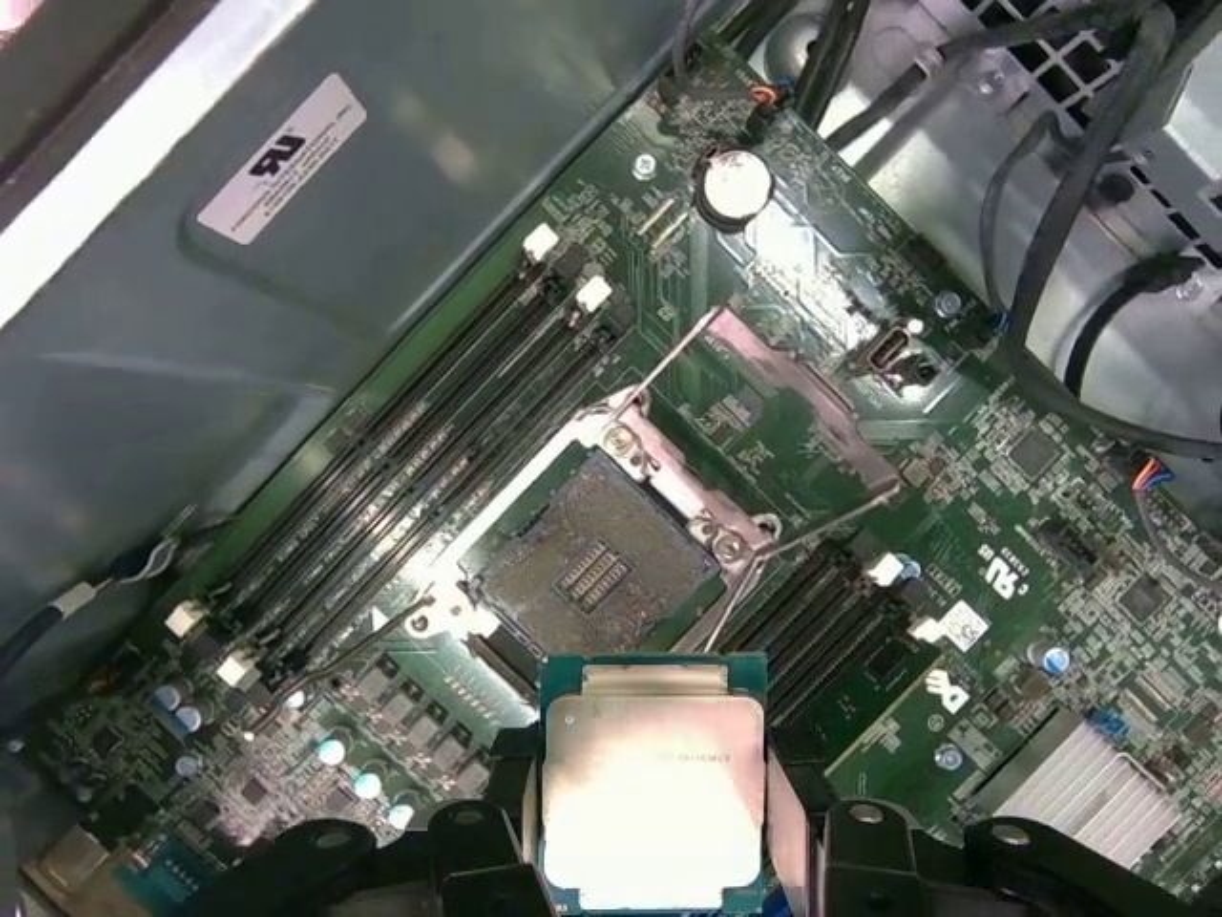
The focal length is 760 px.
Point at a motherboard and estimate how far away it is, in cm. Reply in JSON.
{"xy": [711, 411], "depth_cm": 23.2}
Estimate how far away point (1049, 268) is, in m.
0.18
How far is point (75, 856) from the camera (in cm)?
20.9
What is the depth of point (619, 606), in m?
0.23
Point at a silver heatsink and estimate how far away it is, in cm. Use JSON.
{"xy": [1066, 782], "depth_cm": 22.8}
